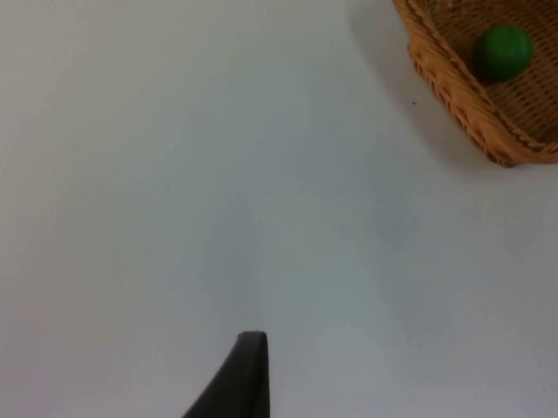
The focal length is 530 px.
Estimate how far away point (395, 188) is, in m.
0.413
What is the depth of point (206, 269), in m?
0.380
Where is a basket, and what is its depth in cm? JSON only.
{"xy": [453, 87], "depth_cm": 39.3}
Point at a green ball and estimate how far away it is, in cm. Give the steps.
Pixel: (503, 52)
Endpoints: (503, 24), (503, 81)
Apparent span = 81 − 24 = 57 px
Real span ≈ 4.2 cm
Depth = focal length × real span ÷ apparent span = 530 × 4.2 ÷ 57 = 39.1 cm
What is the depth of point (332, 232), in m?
0.396
